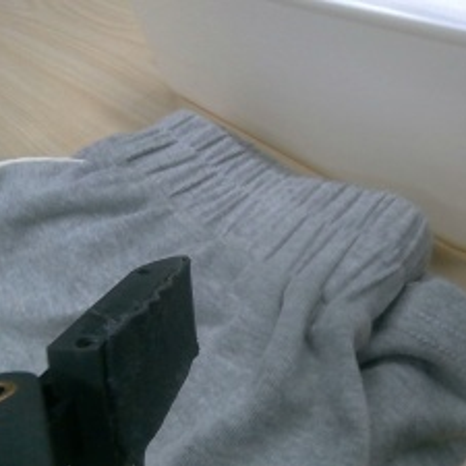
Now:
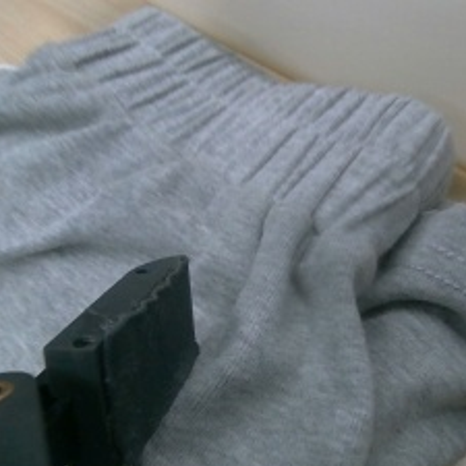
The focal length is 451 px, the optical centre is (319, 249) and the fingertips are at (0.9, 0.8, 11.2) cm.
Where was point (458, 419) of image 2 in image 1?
[438, 451]
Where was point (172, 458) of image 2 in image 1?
out of view
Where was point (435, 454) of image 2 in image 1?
out of view
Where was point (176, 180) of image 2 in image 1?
[211, 256]
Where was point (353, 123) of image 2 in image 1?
[352, 213]
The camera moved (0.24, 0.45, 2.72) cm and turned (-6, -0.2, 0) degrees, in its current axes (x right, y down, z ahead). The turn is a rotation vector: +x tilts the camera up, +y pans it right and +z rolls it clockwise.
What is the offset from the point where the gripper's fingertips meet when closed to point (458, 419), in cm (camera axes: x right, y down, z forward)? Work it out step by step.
Same point in image 1: (438, 451)
Lens distortion: small
Corrected for the turn = (438, 451) rotated by (6, 0.2, 0) degrees = (435, 397)
Disparity in x = 435 - 458 = -23 px
Pixels from centre = 435 - 319 = 116 px
Depth = (focal length × move right - pixels from centre × move ahead) / disparity = (451 × 0.24 - 116 × 2.72) / (-23) = (108.24 - 315.52) / (-23) = -207.28 / (-23) = 9.0 cm
Right of the camera = (x - centre x) × depth / focal length = (458 - 319) × 9.0 / 451 = 2.8 cm
Down from the camera = (y - centre y) × depth / focal length = (419 - 249) × 9.0 / 451 = 3.4 cm
From the fingertips = (right, down, depth) - fingertips = (2.8, 3.4, 9.0) - (0.9, 0.8, 11.2) = (1.9, 2.6, -2.2) cm
Between the fingers? no
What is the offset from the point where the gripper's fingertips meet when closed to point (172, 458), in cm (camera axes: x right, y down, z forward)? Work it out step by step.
Same point in image 1: out of view, so can't triangulate
Estimated depth ≈ 8.2 cm
Right of the camera = (x - centre x) × depth / focal length = (172 - 319) × 8.2 / 451 = -2.7 cm
Down from the camera = (y - centre y) × depth / focal length = (458 - 249) × 8.2 / 451 = 3.8 cm
From the fingertips = (right, down, depth) - fingertips = (-2.7, 3.8, 8.2) - (0.9, 0.8, 11.2) = (-3.6, 3.0, -3.0) cm
Between the fingers? no
